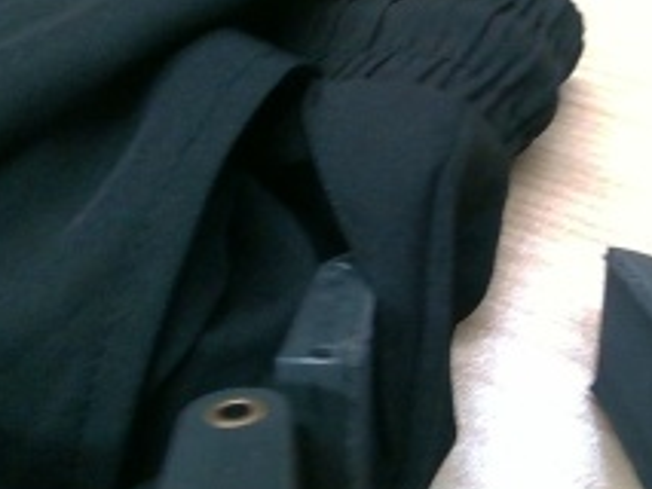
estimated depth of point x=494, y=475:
0.107m
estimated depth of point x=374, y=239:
0.088m
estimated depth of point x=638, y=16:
0.140m
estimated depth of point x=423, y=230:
0.088m
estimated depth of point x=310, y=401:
0.072m
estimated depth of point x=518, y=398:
0.111m
